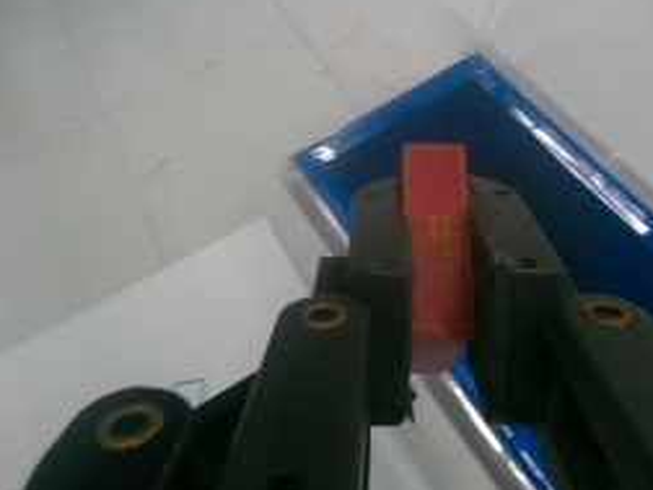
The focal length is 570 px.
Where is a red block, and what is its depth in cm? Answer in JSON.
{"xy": [436, 245], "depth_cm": 9.1}
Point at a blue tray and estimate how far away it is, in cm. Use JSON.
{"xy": [610, 234], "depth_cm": 17.5}
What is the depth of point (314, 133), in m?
0.225
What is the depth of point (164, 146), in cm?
22.7
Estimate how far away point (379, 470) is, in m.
0.158
